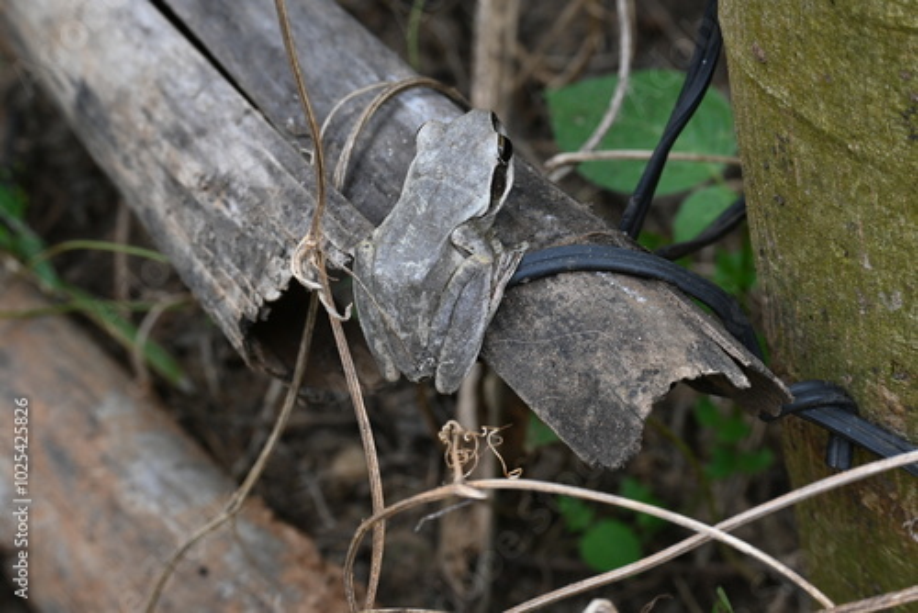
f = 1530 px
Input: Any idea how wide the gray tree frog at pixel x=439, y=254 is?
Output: The width of the gray tree frog at pixel x=439, y=254 is 1.2in.
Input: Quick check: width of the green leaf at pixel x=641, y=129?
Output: The width of the green leaf at pixel x=641, y=129 is 1.3in.
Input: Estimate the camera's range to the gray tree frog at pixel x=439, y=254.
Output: Along the camera's viewing axis, the gray tree frog at pixel x=439, y=254 is 12.2in out.
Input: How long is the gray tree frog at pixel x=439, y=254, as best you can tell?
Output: At full length, the gray tree frog at pixel x=439, y=254 measures close to 2.2in.
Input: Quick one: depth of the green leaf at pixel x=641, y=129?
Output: By my estimate, the green leaf at pixel x=641, y=129 is 16.2in from the camera.
